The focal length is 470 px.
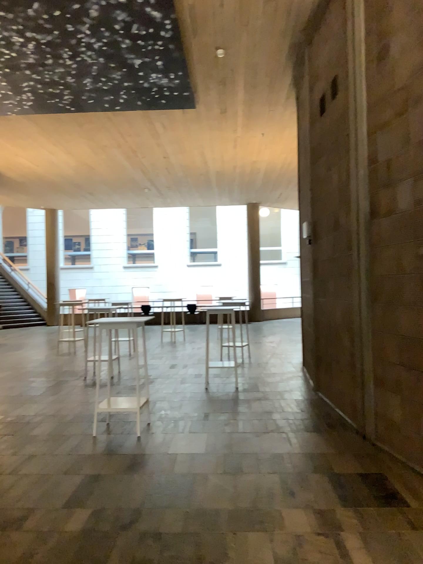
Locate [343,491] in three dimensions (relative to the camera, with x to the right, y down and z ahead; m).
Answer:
(0.95, 1.53, 3.41)

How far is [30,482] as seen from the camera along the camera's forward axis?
3.67 meters

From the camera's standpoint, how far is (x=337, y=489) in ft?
11.3

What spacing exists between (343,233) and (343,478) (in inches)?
95.9

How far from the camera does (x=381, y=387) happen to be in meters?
4.21

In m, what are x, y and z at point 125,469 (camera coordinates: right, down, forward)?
(-0.71, 1.55, 3.88)

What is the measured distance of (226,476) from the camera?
369cm

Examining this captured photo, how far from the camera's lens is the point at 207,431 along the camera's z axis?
186 inches

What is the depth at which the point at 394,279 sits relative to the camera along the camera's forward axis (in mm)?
3930

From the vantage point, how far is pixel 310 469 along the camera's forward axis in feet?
12.5

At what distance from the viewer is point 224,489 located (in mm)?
3463

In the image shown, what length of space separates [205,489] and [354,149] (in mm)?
3364

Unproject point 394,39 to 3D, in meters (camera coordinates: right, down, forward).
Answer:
(1.51, -2.00, 3.92)

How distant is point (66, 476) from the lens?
12.4ft
